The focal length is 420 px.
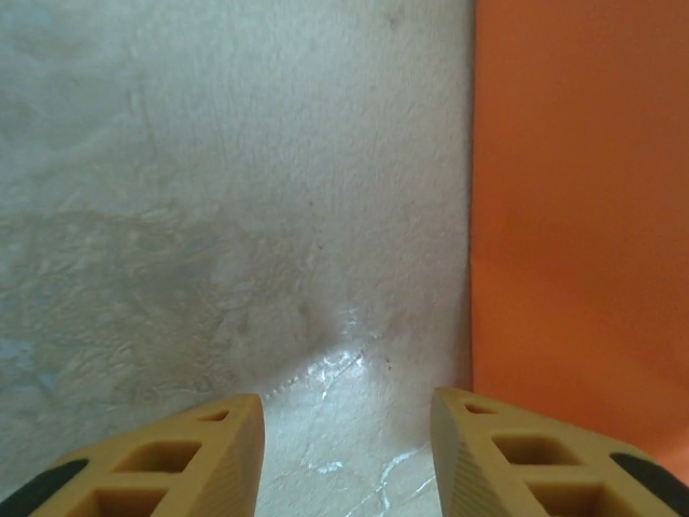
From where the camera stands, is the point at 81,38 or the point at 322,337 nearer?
the point at 81,38

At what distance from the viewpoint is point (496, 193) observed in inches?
4.24

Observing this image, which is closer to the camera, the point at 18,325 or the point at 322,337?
the point at 18,325

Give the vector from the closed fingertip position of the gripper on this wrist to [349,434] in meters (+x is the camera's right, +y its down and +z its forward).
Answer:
(0.002, 0.016, 0.023)

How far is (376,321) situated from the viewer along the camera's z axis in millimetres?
114

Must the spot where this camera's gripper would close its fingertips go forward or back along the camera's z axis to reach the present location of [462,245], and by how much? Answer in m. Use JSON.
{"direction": "forward", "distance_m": 0.028}

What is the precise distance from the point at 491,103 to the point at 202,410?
0.098 metres

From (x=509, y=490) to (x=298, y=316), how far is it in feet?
0.202

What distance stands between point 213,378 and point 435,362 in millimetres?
64

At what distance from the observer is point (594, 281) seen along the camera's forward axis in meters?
0.085

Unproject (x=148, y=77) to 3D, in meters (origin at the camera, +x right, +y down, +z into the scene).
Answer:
(-0.038, -0.036, 0.083)

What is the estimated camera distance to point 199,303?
0.094 m

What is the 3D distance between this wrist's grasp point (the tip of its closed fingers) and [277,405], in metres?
0.021

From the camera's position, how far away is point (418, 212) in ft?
0.374

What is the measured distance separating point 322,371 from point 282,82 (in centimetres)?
7.1

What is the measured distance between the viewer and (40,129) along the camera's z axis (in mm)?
77

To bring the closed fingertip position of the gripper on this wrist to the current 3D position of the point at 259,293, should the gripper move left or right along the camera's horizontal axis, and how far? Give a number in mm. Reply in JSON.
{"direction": "left", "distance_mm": 20}

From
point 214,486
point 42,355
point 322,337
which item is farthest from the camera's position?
point 322,337

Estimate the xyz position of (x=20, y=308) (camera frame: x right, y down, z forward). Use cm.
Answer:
(-6.2, 1.0, 8.0)

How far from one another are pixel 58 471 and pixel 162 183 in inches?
2.11

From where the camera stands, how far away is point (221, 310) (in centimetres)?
9.7

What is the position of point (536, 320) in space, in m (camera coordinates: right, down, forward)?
(0.047, 0.015, 0.100)

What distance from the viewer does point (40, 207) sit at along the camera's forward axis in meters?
0.079

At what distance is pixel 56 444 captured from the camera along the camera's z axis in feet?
0.286

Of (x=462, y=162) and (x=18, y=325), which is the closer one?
(x=18, y=325)

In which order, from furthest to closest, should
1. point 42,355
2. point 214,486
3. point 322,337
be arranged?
point 322,337 → point 42,355 → point 214,486
